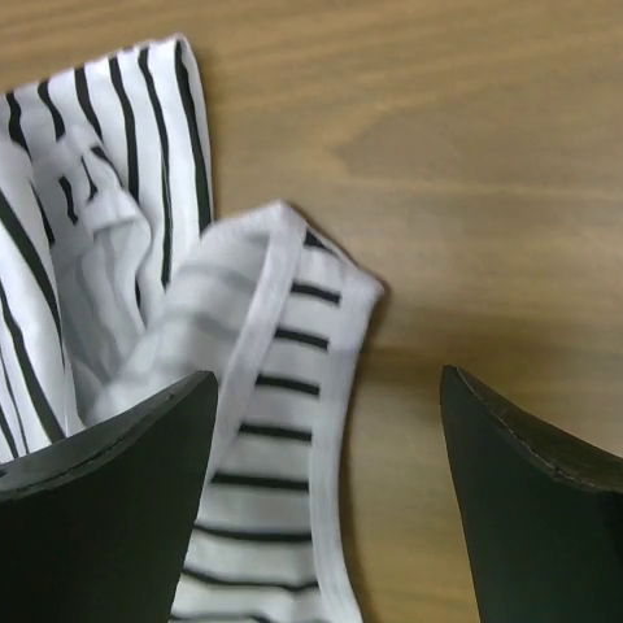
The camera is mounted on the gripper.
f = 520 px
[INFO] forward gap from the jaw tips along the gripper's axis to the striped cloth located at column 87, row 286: 7 cm
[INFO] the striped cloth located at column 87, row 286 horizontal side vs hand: Left
